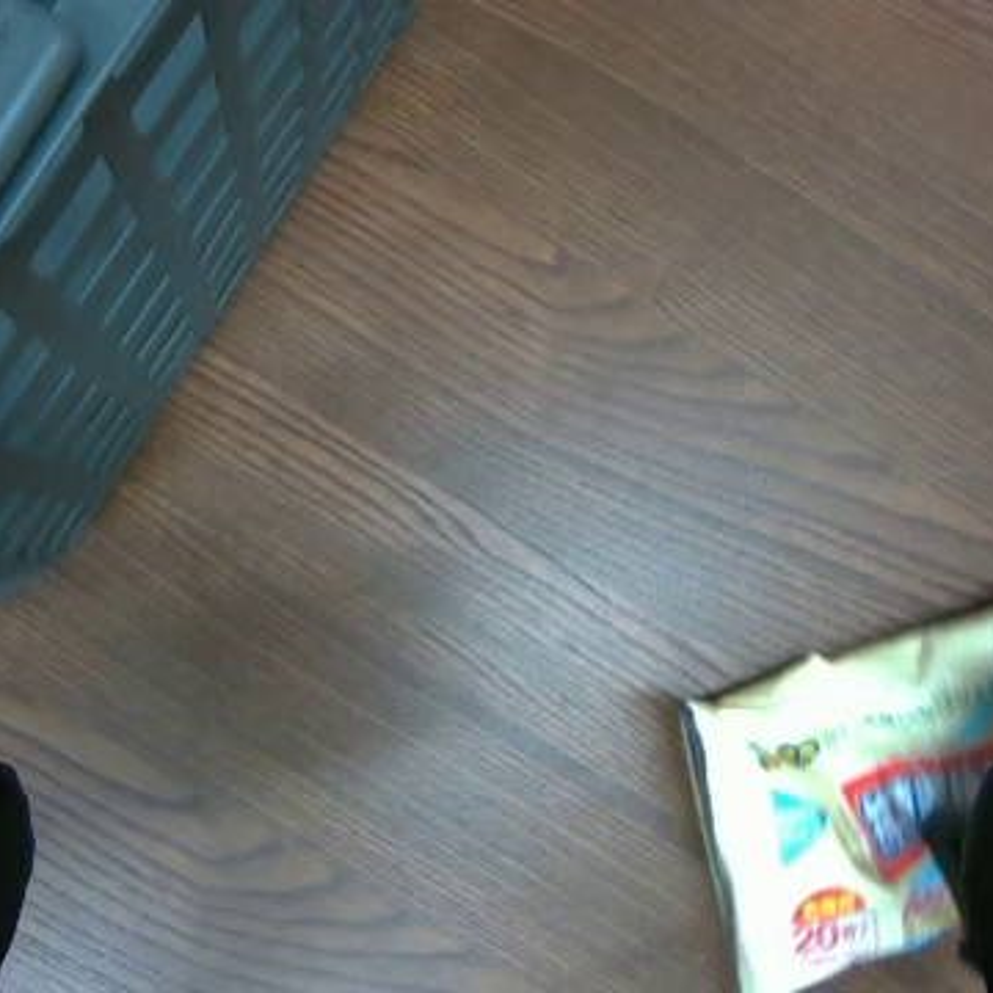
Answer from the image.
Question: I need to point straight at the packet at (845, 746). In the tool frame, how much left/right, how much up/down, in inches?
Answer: To line the gripper up with the packet at (845, 746) in its own frame, it should move 6.4 inches to the right and 8.0 inches down.

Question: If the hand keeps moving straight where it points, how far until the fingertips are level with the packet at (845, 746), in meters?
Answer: About 0.239 meters along the axis.

